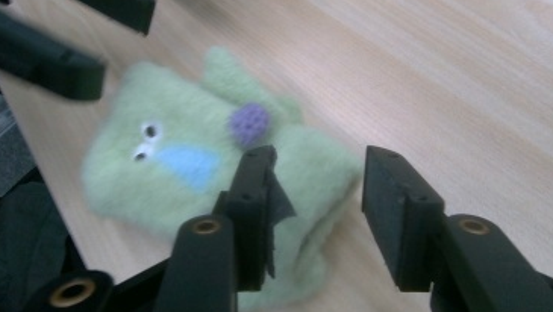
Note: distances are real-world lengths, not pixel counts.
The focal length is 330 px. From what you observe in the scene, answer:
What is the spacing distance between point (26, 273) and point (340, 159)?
304mm

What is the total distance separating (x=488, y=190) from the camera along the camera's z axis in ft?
0.439

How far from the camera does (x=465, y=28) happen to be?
16.2 cm

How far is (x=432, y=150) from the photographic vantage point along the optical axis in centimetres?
14.6

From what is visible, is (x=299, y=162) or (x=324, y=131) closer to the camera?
(x=299, y=162)

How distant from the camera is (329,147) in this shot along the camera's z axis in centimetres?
10.3

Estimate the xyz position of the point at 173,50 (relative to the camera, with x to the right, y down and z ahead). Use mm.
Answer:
(-67, -68, 214)

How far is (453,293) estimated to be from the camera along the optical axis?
0.216 feet

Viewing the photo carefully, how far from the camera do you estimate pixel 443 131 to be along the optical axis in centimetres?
14.8

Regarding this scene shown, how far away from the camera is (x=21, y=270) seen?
0.281 m

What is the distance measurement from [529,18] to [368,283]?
14.9cm

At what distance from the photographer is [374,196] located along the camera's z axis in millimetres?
92

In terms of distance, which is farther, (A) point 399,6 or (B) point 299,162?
(A) point 399,6

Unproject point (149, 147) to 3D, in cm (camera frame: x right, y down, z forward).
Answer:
(-5.1, -0.3, 13.5)

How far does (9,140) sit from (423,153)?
1422mm

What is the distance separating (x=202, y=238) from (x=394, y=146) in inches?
4.48

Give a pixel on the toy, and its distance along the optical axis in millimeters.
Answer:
[188,165], 123 millimeters

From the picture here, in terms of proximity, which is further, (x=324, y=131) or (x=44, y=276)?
(x=44, y=276)
